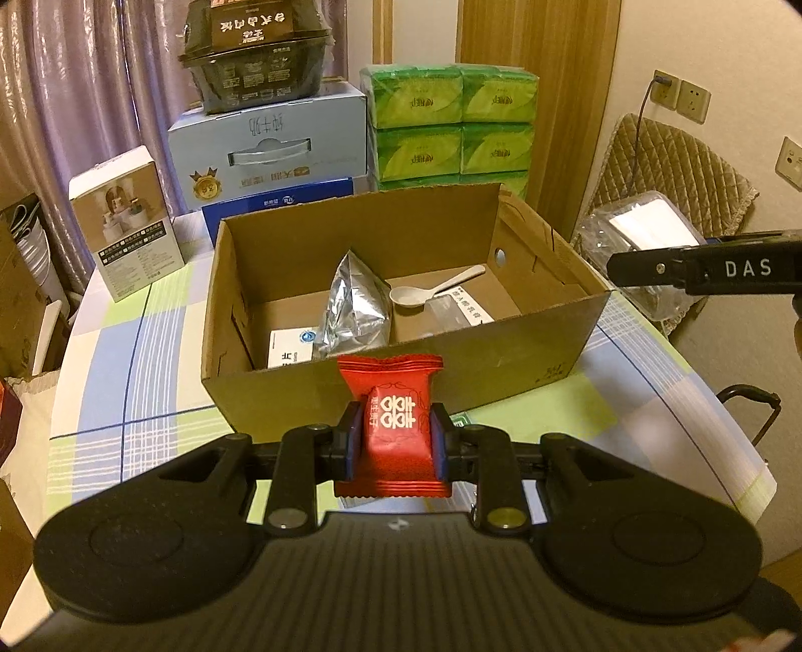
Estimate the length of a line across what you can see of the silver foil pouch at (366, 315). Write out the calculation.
Actual size ≈ 7.0 cm
Edges: (327, 303), (391, 323)
Apparent size = √((391 - 327)² + (323 - 303)²) = 67 px
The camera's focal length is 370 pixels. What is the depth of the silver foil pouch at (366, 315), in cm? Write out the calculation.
Depth = focal length · actual size / apparent size = 370 · 7.0 / 67 = 38.7 cm
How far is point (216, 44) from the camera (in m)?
0.319
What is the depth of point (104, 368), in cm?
36.7
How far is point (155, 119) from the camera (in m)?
1.026
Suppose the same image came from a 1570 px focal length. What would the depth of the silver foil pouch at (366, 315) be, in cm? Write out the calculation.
Depth = focal length · actual size / apparent size = 1570 · 7.0 / 67 = 164.0 cm
